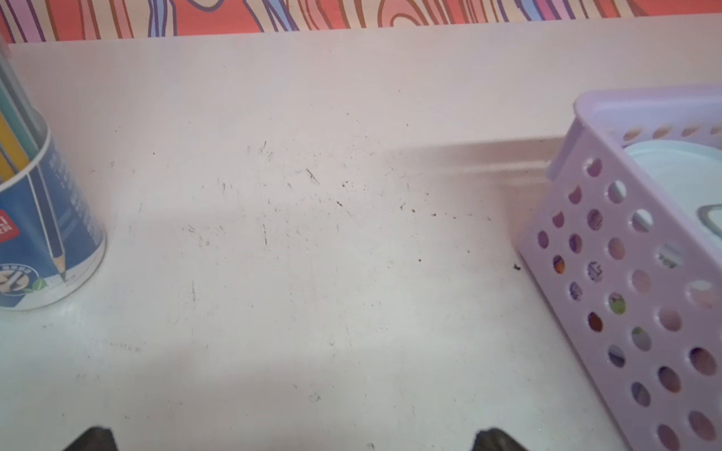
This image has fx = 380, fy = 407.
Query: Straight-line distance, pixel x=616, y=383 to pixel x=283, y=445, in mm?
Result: Close to 140 mm.
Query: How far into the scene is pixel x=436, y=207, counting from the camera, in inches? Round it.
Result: The depth is 10 in.
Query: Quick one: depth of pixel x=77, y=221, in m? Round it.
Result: The camera is 0.16 m from pixel x=77, y=221.
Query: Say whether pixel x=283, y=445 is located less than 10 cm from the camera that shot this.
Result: No
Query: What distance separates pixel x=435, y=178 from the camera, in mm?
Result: Looks like 269 mm.
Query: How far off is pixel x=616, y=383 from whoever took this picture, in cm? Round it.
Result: Close to 18 cm.
